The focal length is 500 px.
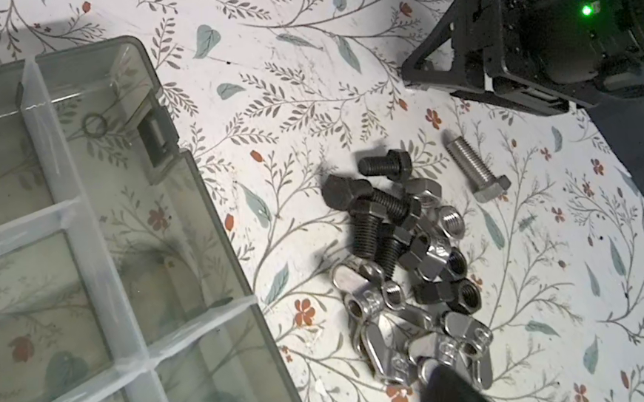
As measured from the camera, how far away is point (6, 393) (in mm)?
221

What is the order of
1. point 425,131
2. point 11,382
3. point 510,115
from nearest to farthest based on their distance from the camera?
point 11,382
point 425,131
point 510,115

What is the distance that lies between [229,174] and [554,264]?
0.29 meters

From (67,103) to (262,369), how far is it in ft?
0.58

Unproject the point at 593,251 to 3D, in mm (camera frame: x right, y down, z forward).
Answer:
(218, 33, 523)

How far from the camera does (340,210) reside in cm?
37.4

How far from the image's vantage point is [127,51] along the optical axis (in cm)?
26.3

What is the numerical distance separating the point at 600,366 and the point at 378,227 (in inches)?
8.47

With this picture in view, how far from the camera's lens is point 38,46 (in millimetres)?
268

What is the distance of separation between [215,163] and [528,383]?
26.5cm

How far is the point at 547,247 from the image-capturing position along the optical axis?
1.609ft

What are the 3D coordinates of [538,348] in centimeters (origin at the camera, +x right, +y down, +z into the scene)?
(14.6, 9.4, 44.5)

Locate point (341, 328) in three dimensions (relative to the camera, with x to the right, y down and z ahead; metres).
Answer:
(0.007, 0.073, 0.347)

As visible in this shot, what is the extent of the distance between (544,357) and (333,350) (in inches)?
7.22

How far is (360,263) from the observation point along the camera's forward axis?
36.8 cm

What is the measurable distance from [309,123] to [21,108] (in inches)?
8.14

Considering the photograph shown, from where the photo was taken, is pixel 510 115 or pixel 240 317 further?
pixel 510 115

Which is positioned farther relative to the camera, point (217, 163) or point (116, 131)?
point (217, 163)

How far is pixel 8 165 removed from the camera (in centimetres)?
24.2

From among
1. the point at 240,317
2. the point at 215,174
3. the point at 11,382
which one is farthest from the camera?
the point at 215,174

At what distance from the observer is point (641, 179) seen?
0.63 metres

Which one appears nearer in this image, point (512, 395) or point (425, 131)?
point (512, 395)

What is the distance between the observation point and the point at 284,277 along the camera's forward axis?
333 millimetres
